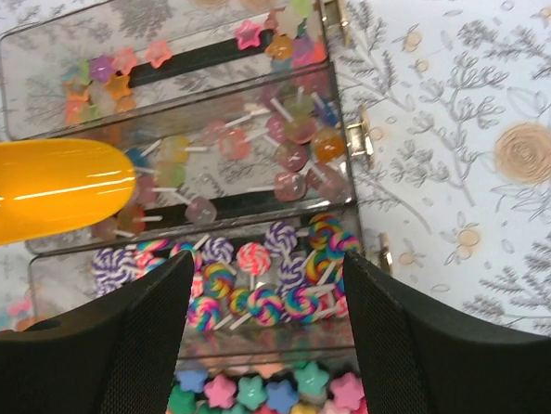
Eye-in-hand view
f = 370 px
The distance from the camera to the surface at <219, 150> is 27.8 cm.
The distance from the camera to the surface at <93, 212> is 23.6 cm.
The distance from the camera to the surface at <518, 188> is 23.8 cm.
